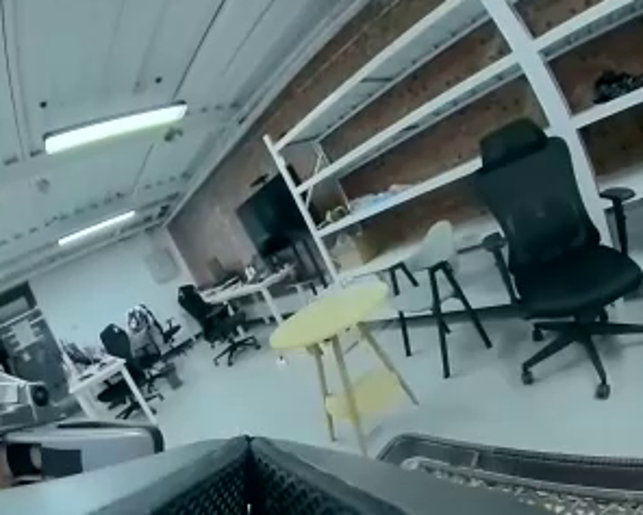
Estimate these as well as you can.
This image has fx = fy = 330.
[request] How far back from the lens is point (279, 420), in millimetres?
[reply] Around 2110 mm.
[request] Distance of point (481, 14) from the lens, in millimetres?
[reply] About 1896 mm.
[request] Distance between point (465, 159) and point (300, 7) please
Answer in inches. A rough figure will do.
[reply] About 74 in.
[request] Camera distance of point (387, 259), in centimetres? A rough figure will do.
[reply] Roughly 261 cm from the viewpoint.
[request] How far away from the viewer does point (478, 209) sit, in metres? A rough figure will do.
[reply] 2.48 m or so.
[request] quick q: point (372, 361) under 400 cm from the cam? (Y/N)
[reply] Y
